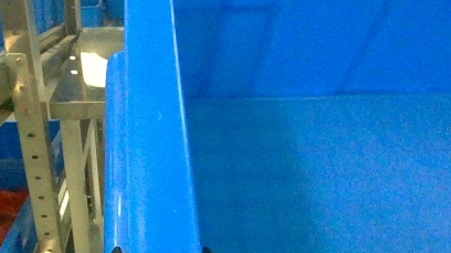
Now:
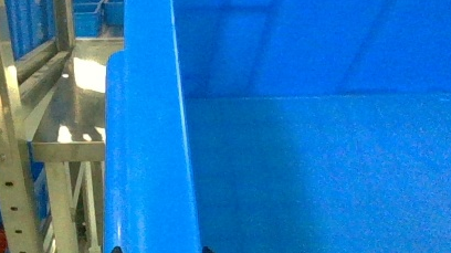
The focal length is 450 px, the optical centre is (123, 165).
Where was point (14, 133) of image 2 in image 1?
[37, 92]
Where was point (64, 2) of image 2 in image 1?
out of view
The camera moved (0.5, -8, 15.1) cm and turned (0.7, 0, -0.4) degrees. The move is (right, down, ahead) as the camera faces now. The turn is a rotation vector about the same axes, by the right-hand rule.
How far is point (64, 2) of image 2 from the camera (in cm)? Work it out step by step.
Match in image 1: out of view, so can't triangulate
Estimated depth ≈ 116.2 cm
